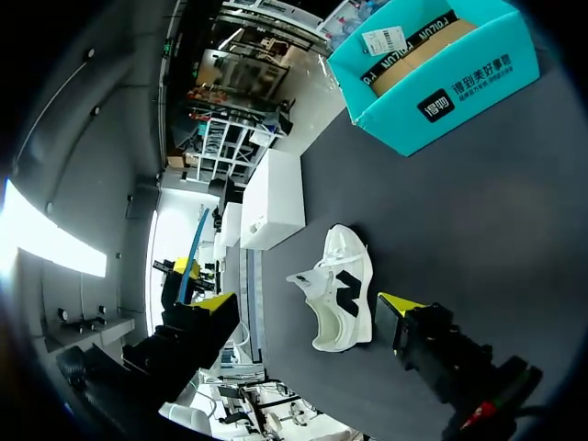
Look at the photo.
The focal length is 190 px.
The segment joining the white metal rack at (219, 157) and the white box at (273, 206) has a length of 382.4 cm.
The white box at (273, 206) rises 14.5 cm from the table.
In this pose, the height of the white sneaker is 14.3 cm.
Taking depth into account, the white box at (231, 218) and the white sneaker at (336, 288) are 142.3 cm apart.
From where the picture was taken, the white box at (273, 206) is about 60.9 cm away.
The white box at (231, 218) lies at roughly 158.3 cm from the camera.
